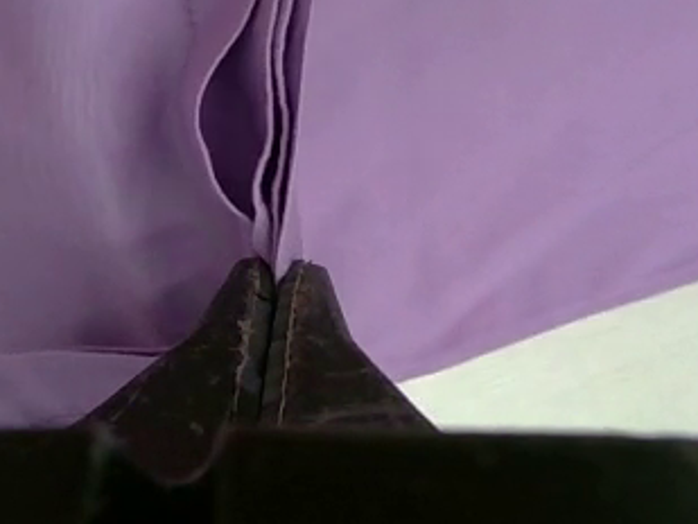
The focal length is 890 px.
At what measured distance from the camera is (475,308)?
32.2 centimetres

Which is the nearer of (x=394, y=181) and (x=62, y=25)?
(x=62, y=25)

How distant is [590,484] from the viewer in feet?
0.112

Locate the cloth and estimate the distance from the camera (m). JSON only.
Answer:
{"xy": [629, 19], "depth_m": 0.299}

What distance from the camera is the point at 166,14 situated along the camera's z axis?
0.222m

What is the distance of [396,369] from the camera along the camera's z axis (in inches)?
12.54

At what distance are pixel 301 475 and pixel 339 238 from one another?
254 mm

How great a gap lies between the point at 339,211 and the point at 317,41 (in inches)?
2.17

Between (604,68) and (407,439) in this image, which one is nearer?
(407,439)

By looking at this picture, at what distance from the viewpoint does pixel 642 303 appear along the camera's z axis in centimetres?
36.0

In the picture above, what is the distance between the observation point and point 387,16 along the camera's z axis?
266 millimetres

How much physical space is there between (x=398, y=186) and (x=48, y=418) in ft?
0.419

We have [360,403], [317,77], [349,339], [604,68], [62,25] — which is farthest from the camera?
[604,68]

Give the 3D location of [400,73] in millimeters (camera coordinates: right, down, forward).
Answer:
(16, -59, 275)

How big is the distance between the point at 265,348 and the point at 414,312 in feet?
0.681

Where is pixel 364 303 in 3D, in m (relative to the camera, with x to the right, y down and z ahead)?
(0.005, 0.014, 0.301)

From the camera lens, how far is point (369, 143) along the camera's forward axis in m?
0.280

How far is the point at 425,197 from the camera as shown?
0.967 ft
